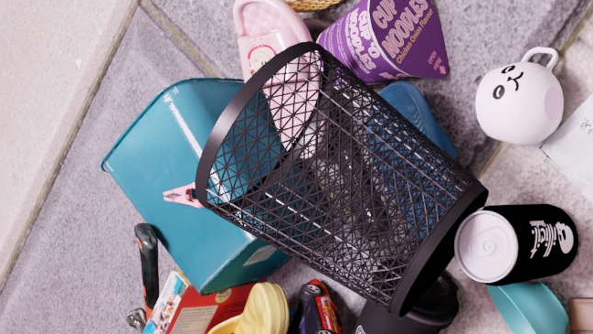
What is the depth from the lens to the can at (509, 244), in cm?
87.2
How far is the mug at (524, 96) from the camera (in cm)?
91.1
